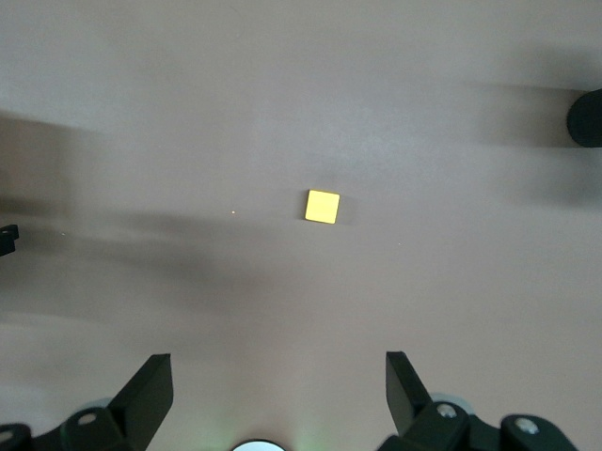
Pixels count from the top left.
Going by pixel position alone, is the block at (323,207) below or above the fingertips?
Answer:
In the image, the block at (323,207) is above the fingertips.
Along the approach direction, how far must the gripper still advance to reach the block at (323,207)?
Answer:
The block at (323,207): 17.5in.
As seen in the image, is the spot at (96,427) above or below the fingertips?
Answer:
In the image, the spot at (96,427) is below the fingertips.
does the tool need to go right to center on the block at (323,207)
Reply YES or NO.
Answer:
YES.
